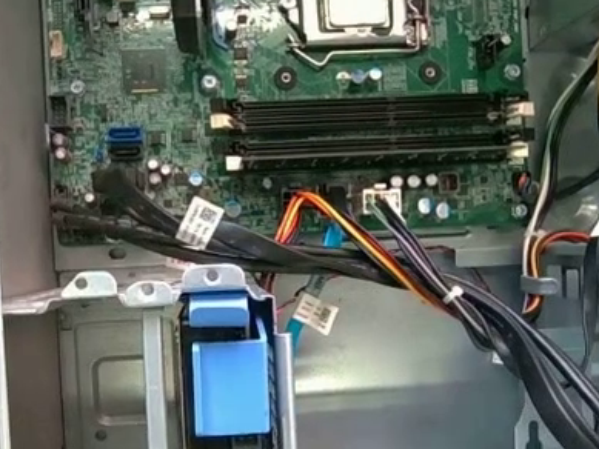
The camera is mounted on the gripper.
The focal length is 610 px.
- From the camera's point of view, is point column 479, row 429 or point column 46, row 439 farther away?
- point column 479, row 429
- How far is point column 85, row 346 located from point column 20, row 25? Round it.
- 0.16 m
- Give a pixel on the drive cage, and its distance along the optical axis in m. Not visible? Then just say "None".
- column 103, row 397, 0.31 m
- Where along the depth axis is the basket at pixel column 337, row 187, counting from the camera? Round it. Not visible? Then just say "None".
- None
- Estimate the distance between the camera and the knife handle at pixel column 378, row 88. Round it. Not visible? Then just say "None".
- None
